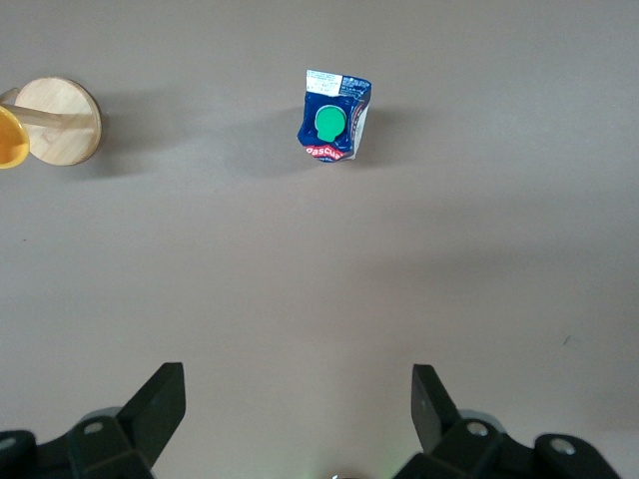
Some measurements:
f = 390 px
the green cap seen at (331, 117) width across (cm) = 3
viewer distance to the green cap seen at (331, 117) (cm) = 40
